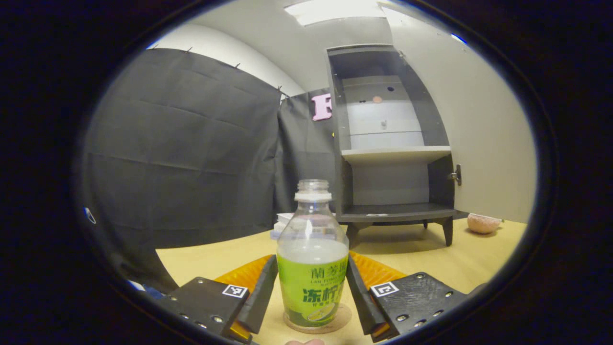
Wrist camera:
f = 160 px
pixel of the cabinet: (392, 153)
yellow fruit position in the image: Not in frame
